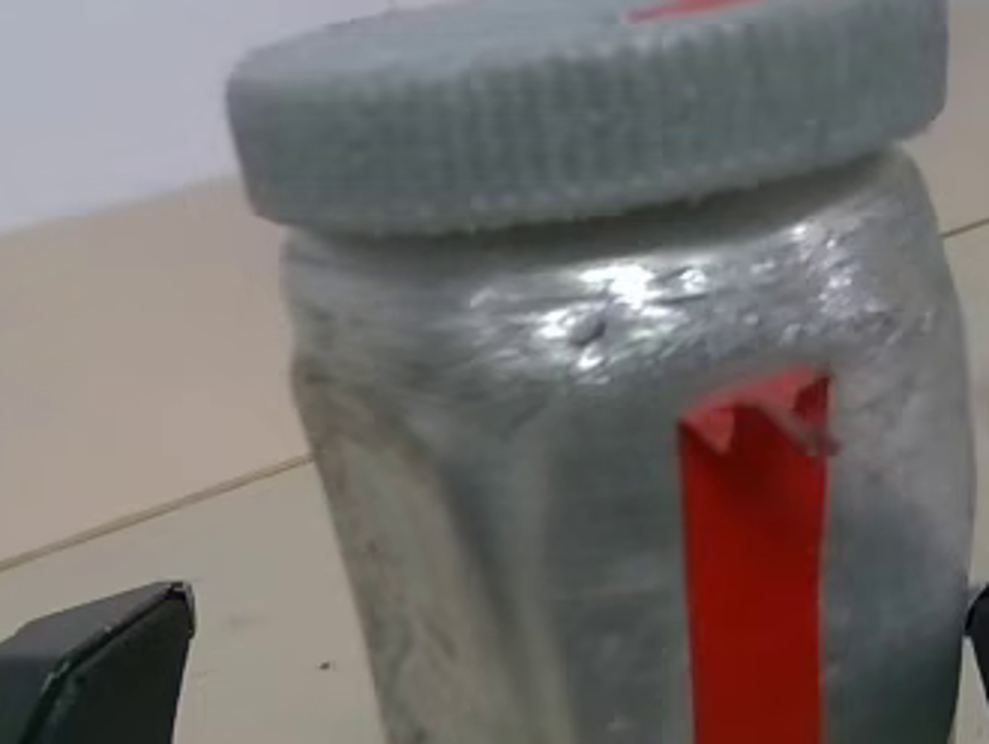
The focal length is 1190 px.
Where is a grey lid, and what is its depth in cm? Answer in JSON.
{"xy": [534, 103], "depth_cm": 6.0}
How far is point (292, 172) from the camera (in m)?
0.067
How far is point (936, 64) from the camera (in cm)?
7.0
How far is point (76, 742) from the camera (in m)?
0.075
